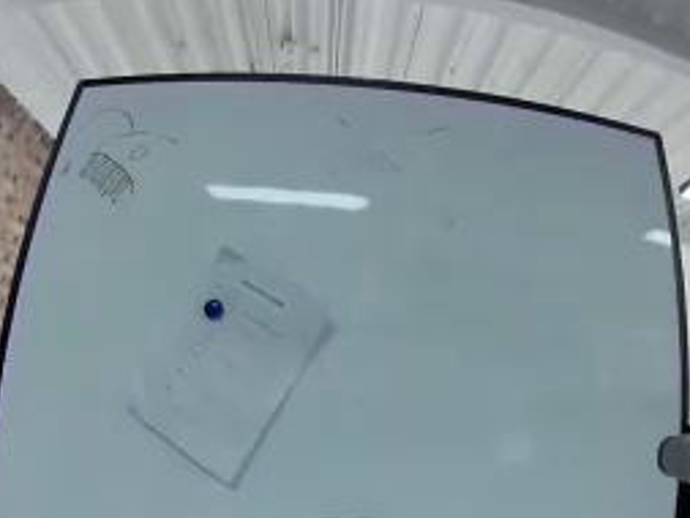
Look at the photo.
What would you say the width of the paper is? The paper is approximately 20 centimeters in width.
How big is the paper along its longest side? In the real world, the longest dimension of the paper is about 30 centimeters.
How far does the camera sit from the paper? In this image, the depth of the paper is roughly 59 centimeters.
